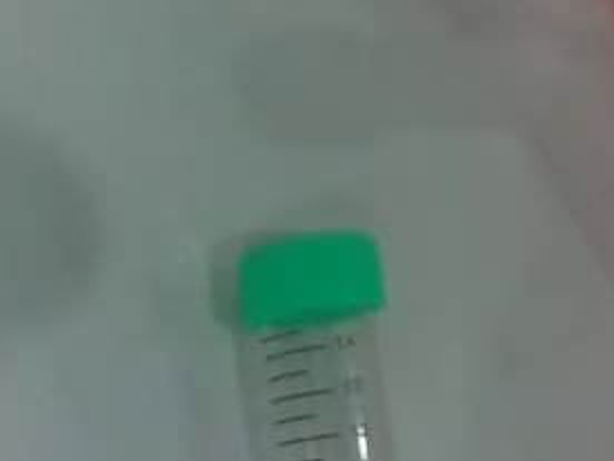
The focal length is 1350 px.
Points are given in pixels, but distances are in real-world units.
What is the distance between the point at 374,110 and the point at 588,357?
50 millimetres

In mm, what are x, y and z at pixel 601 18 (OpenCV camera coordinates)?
(48, -35, 232)

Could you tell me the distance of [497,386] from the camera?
207 millimetres

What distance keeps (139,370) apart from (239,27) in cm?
5.6

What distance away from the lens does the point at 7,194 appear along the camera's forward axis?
7.30 inches

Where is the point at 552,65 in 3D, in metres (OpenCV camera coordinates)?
(0.040, -0.027, 0.226)

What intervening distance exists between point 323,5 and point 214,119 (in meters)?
0.027

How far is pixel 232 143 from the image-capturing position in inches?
7.91

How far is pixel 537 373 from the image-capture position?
0.210 m

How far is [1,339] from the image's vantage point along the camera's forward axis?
0.590ft

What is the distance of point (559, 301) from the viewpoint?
0.215 meters

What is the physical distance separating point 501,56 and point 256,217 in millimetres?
52

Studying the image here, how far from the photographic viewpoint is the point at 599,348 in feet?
0.707

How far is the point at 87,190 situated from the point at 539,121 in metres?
0.076

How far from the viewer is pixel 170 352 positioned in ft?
0.618

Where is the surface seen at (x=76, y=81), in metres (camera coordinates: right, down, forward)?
(-0.033, -0.022, 0.194)

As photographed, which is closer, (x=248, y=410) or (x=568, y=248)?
(x=248, y=410)

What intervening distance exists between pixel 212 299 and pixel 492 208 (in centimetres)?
4.9

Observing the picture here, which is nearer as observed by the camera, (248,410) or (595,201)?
(248,410)

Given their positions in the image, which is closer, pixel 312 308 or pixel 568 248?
pixel 312 308

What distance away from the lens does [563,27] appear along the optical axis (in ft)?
0.749
